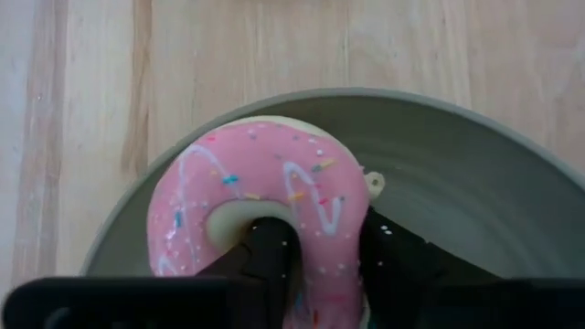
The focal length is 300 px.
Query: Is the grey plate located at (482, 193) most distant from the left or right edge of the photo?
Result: left
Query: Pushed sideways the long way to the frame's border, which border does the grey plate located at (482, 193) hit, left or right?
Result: left
